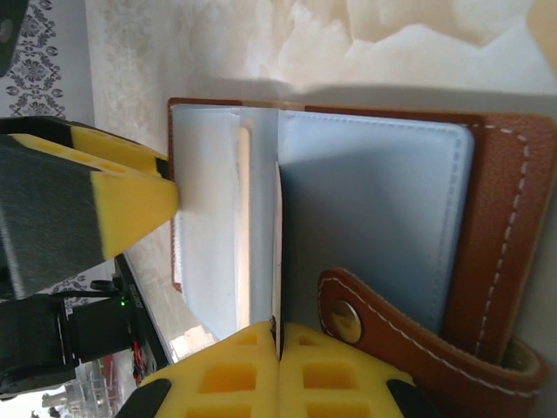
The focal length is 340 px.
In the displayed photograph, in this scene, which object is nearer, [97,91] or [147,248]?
[147,248]

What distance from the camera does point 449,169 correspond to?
0.208 feet

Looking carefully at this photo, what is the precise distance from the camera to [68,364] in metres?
0.337

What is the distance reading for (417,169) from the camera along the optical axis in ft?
0.225

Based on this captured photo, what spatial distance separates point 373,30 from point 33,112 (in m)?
0.600

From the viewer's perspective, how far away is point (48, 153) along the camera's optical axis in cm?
12.4

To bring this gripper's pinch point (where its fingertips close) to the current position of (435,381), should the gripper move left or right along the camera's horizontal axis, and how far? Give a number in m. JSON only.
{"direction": "right", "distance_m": 0.028}

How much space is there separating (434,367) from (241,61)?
0.123m

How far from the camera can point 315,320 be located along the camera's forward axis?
0.102 metres

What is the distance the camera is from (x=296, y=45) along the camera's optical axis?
0.351 feet

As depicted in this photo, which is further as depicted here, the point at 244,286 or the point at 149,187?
the point at 149,187

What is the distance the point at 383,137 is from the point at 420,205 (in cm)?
1.7

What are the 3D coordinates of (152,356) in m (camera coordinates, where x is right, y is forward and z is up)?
(-0.125, 0.337, -0.143)

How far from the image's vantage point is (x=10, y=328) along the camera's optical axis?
316 mm

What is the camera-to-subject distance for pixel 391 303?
7.8cm

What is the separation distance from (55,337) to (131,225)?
27.8 cm

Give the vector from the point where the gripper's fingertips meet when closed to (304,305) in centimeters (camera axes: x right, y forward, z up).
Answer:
(0.7, 1.2, 0.7)

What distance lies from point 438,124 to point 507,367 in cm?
4.6

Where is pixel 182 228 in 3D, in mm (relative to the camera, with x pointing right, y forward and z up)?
(-47, 167, -8)

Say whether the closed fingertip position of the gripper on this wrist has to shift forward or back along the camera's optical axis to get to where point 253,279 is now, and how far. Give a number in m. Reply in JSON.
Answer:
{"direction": "forward", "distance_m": 0.025}

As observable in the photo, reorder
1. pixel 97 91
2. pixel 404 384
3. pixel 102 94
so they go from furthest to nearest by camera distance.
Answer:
pixel 97 91 → pixel 102 94 → pixel 404 384

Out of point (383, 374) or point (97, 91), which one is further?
point (97, 91)

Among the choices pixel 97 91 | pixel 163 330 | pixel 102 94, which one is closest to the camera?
pixel 163 330

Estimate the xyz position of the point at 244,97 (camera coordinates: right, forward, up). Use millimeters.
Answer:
(-14, 138, 46)

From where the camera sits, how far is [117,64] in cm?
32.7

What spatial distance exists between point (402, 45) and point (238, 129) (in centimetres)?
5.5

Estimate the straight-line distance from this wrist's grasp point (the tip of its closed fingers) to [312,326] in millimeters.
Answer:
14
